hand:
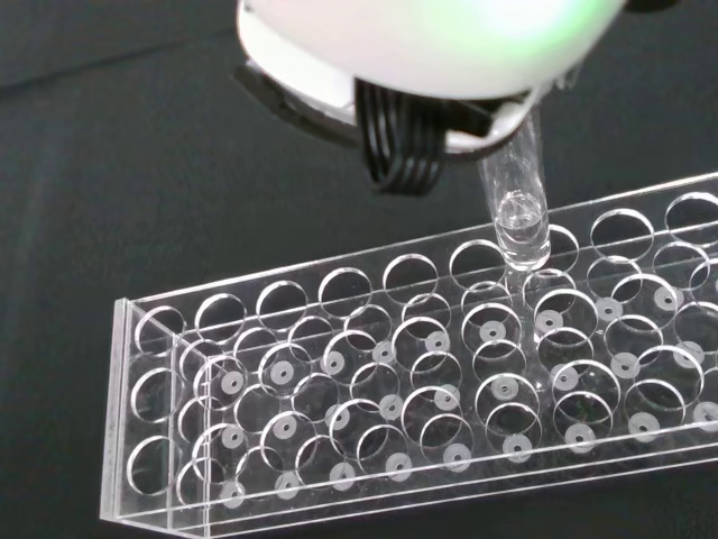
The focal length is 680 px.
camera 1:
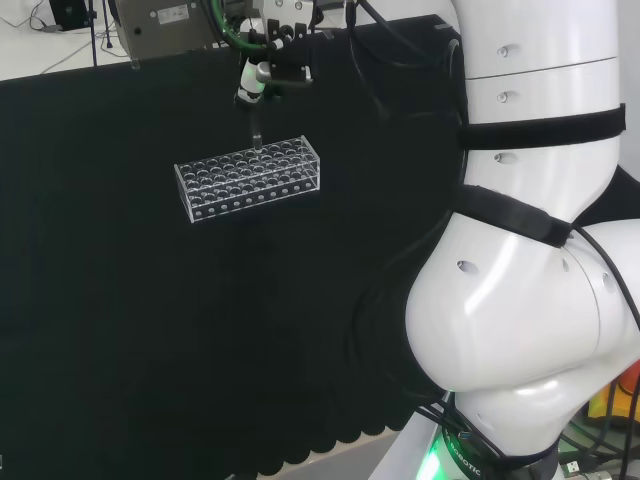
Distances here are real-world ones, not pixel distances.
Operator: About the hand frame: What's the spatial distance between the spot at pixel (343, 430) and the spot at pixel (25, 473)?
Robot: approx. 15.6 cm
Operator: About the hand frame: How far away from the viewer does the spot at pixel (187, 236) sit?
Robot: approx. 35.9 cm
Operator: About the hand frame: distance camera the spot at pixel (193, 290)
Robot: approx. 25.7 cm
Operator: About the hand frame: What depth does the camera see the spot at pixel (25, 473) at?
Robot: approx. 32.3 cm
